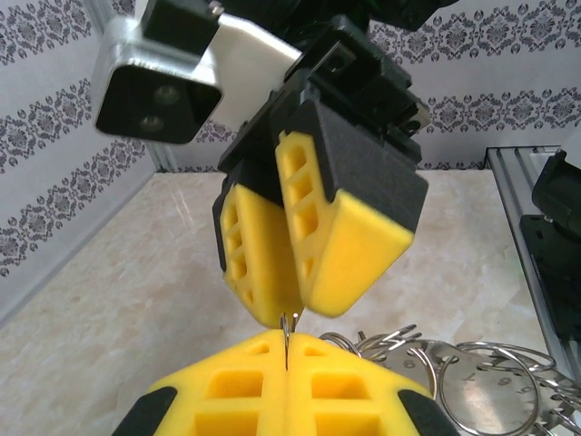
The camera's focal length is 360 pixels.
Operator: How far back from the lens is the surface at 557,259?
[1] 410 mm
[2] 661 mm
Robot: 1
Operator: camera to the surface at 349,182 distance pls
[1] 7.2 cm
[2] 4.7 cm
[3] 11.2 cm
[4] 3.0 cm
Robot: 3
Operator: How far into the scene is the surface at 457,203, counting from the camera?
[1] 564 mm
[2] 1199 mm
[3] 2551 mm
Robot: 1
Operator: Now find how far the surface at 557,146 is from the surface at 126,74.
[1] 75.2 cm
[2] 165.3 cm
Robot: 1
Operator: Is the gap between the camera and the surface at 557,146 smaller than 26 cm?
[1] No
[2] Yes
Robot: 1
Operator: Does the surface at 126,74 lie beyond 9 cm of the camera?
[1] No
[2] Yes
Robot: 2
